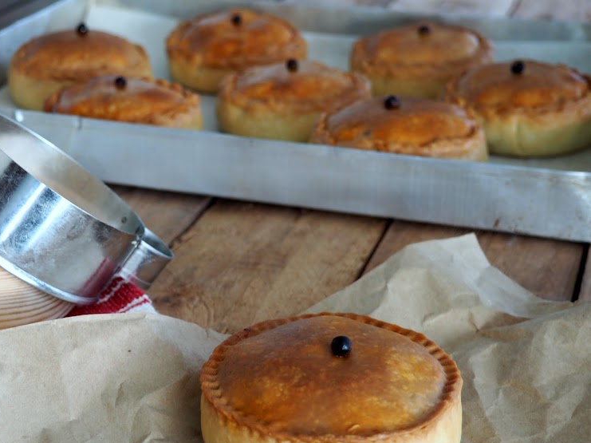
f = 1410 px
1. Give me the range from the camera to the metal pastry mold. A rough figure will do.
0.64 meters.
